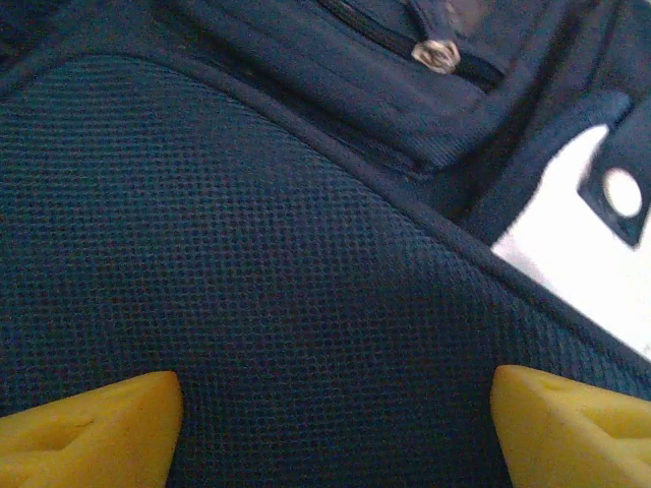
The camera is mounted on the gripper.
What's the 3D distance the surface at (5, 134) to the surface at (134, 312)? roughly 2 inches
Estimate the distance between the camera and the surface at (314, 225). roughly 4 inches
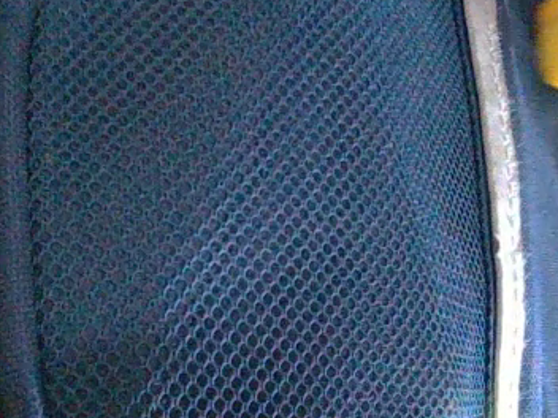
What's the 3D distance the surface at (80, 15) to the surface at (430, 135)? roughly 3 inches
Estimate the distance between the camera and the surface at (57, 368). roughly 3 inches
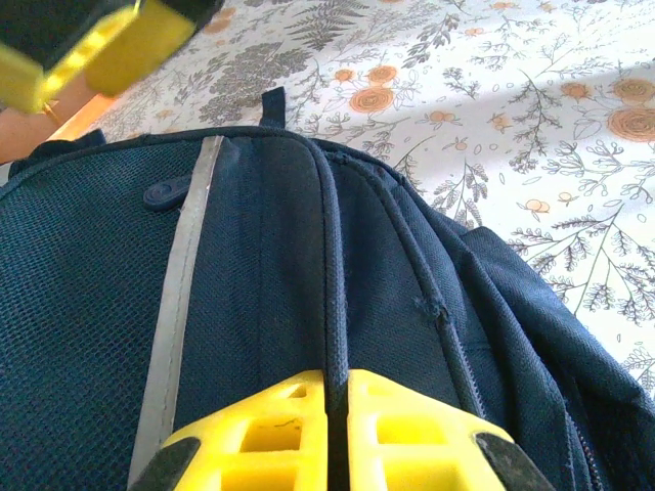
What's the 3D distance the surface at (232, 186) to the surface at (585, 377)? roughly 5 inches
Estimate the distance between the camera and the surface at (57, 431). roughly 4 inches
